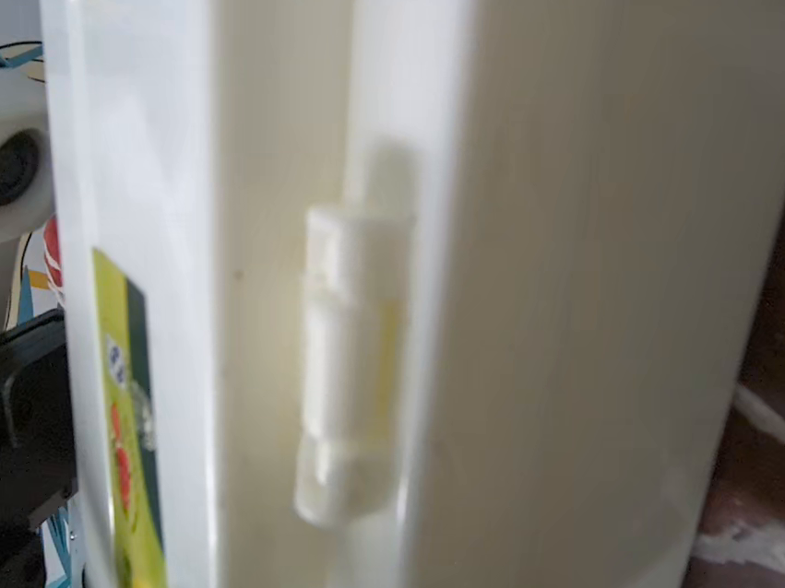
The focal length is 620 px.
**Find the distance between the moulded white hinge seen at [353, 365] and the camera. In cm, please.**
6.2

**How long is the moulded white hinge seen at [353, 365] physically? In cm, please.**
3.1

